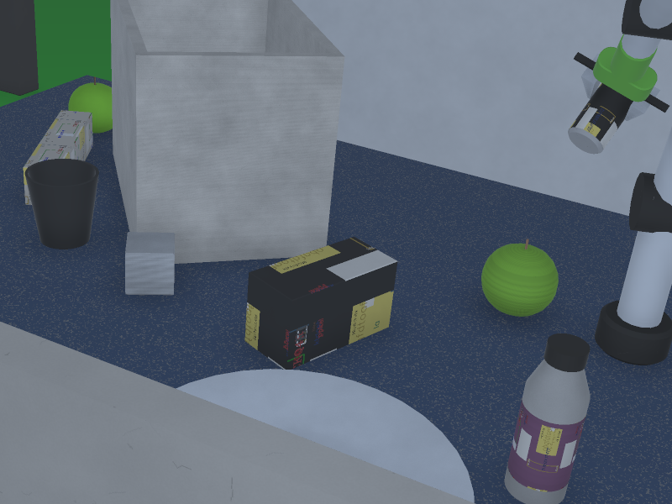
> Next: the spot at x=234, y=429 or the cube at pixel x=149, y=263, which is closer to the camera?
The spot at x=234, y=429
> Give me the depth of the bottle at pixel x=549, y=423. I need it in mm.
Approx. 690 mm
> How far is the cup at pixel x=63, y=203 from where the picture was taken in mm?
Approx. 975 mm
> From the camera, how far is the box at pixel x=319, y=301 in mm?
Approx. 841 mm
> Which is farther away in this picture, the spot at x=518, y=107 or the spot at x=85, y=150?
The spot at x=518, y=107
